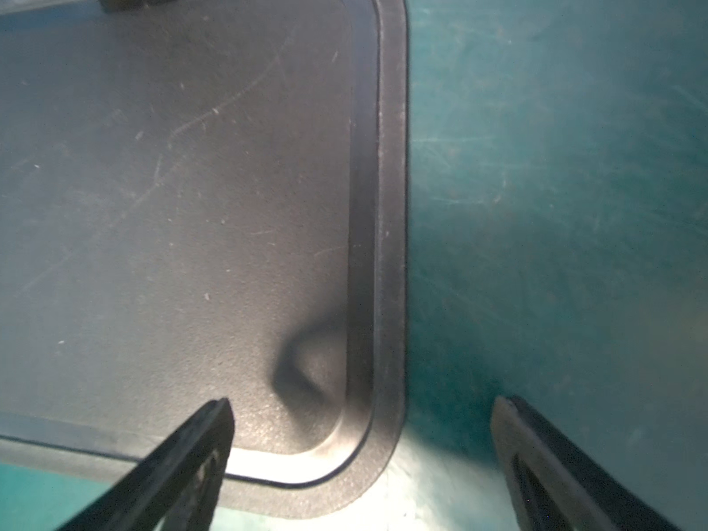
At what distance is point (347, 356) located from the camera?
0.354 feet

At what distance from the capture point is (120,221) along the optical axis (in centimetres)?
12.8

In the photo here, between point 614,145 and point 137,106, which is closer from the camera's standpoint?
point 614,145

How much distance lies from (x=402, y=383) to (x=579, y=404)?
5.5 centimetres

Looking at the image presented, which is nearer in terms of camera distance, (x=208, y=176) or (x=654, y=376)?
(x=654, y=376)

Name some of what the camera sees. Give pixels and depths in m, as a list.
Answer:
- board (160, 206): 0.124 m

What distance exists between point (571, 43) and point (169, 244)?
0.164 m

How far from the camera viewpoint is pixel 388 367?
105 millimetres

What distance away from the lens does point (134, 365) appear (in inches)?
4.89

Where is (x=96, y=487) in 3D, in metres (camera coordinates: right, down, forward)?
(-0.107, 0.086, 0.126)

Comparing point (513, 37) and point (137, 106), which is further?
point (137, 106)

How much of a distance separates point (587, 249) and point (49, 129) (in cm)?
22.8

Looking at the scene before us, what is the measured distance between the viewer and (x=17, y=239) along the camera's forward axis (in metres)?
0.138

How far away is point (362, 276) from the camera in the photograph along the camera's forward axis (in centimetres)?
10.8

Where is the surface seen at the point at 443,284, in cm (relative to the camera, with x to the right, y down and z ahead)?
(3.1, 0.6, 10.3)

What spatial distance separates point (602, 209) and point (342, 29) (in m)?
0.110

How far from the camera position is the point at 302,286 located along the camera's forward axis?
0.369 ft

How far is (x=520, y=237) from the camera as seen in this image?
9.9cm
